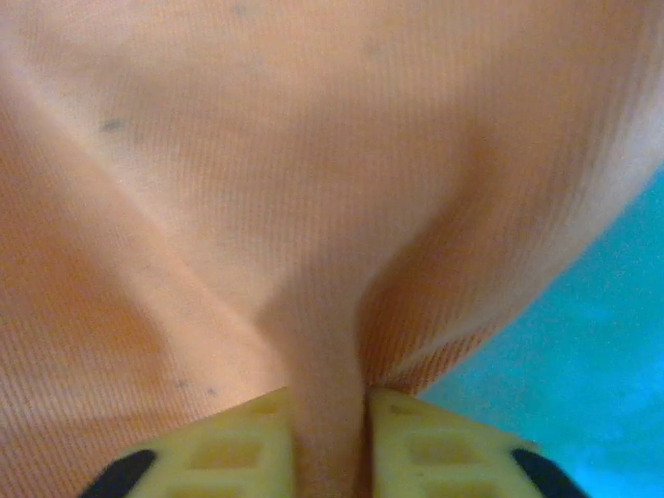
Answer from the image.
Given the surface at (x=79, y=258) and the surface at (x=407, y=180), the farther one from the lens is the surface at (x=79, y=258).
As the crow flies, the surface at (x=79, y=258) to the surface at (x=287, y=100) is 7.2 cm.
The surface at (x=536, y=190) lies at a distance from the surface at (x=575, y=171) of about 0.7 cm.
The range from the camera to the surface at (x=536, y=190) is 7.4 cm.
